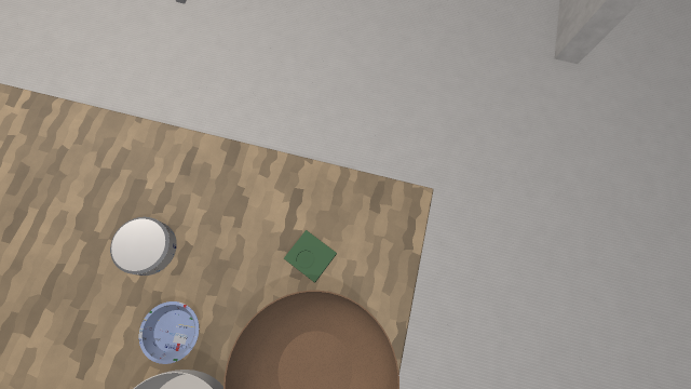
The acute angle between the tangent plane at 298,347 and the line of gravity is 90 deg.
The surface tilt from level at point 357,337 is 37 deg.
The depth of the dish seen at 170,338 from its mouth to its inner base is 0.02 meters.
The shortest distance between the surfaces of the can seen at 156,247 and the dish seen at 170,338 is 0.05 meters.
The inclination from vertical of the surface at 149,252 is 90 deg.
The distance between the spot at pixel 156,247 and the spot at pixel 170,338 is 0.13 meters.
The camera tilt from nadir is 17 deg.
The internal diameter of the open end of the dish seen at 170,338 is 0.07 meters.
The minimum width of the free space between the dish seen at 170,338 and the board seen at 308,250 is 0.14 meters.
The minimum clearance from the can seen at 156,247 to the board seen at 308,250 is 0.17 meters.
